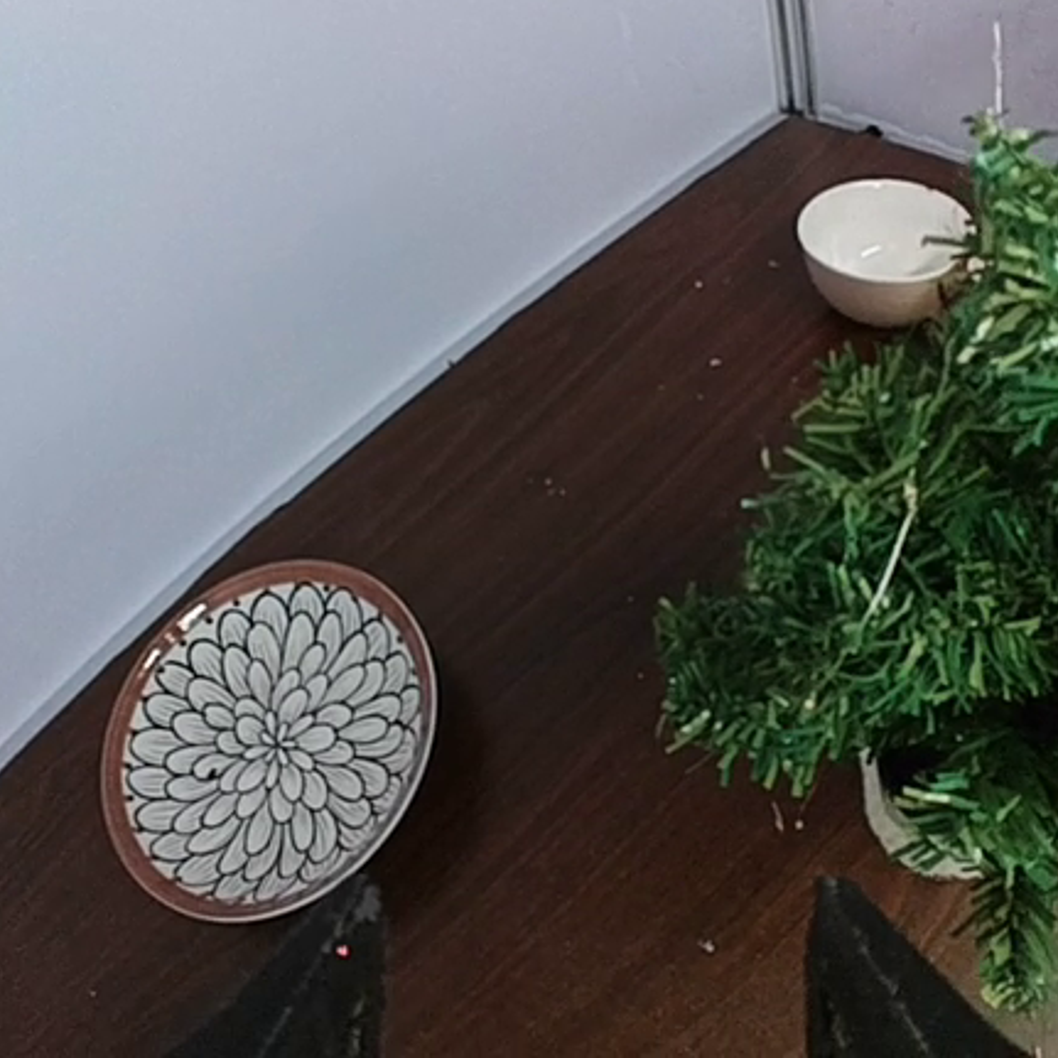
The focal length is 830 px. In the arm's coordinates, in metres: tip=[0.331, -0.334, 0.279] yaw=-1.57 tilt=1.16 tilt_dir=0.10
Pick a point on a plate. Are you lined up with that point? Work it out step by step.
Plate: pixel (276, 713)
Where the gripper would land if lowered vertically: (733, 1042)
Error right in the image ≈ -0.234 m
Error up in the image ≈ 0.165 m
Image right, in the arm's axes = (cos(yaw), sin(yaw)) = (cos(-1.57), sin(-1.57)) = (0.001, -1.000)
Image up, in the arm's axes = (-sin(yaw), cos(yaw)) = (1.000, 0.001)
Move = error right · image right + error up · image up = -0.234 · (0.001, -1.000) + 0.165 · (1.000, 0.001) = (0.165, 0.234) m
New position = tip + move = (0.331, -0.334) + (0.165, 0.234) = (0.496, -0.100) m
Distance to move = √(0.165² + 0.234²) = 0.286 m
Lined up (within 0.02 m)? 0.286 ≥ 0.02, so no
